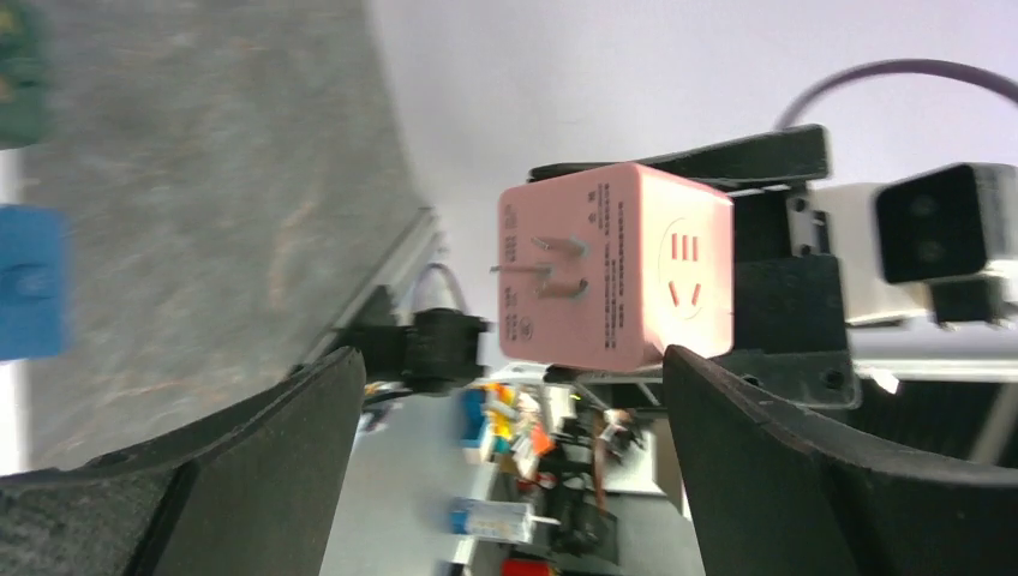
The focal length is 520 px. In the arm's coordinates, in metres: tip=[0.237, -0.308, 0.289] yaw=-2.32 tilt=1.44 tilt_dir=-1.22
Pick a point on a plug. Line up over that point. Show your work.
Plug: pixel (612, 269)
Going straight down, the gripper lands at: (40, 366)
Error right in the picture ≈ -0.001 m
Error up in the picture ≈ 0.023 m
Picture right, in the arm's axes = (cos(yaw), sin(yaw)) = (cos(-2.32), sin(-2.32)) = (-0.681, -0.732)
Picture up, in the arm's axes = (-sin(yaw), cos(yaw)) = (0.732, -0.681)
Move = error right * picture right + error up * picture up = -0.001 * (-0.681, -0.732) + 0.023 * (0.732, -0.681) = (0.018, -0.015) m
Target = tip + move = (0.237, -0.308) + (0.018, -0.015) = (0.255, -0.323) m
Length of the move = sqrt(0.018^2 + (-0.015)^2) = 0.023 m
Lined up before the move (within 0.02 m)? 0.023 >= 0.02, so no
